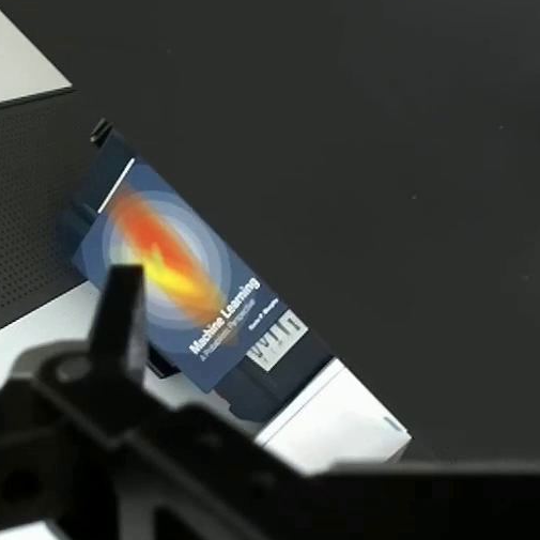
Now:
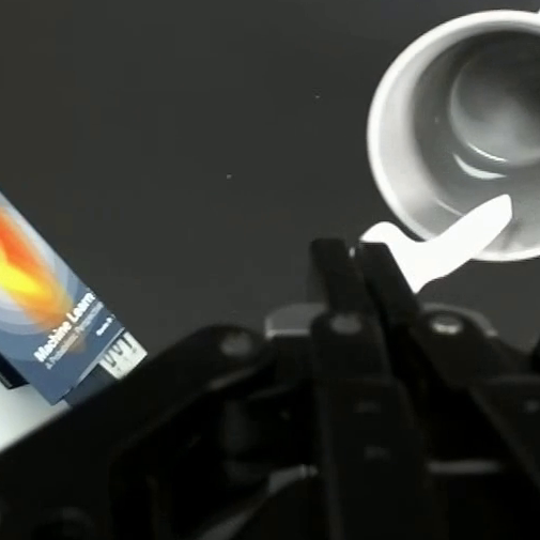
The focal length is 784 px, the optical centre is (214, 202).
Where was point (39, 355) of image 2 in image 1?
[193, 348]
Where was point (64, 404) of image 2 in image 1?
[215, 393]
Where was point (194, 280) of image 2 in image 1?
[379, 290]
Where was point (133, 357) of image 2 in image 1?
[278, 348]
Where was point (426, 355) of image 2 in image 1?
on the gripper
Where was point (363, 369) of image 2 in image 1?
on the gripper
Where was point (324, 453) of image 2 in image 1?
on the gripper
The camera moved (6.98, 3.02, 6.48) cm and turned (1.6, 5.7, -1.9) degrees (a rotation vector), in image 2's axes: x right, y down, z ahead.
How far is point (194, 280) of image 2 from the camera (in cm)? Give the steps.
Match in image 1: (379, 290)
Lens distortion: small
Without the rotation = (379, 290) rotated by (-1.6, -5.7, 1.9) degrees = (296, 315)
Shift in x = 296 − 194 = 102 px
Pixels from centre = 296 − 214 = 82 px
Depth = (focal length × move right − pixels from centre × move ahead) ÷ shift = (784 × 6.98 − 82 × 6.48) ÷ 102 = (5472.32 − 531.36) ÷ 102 = 4940.96 ÷ 102 = 48.4 cm
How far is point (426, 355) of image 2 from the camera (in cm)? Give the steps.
Match in image 1: it moves with the camera, so can't triangulate
Depth by eye ≈ 12.0 cm
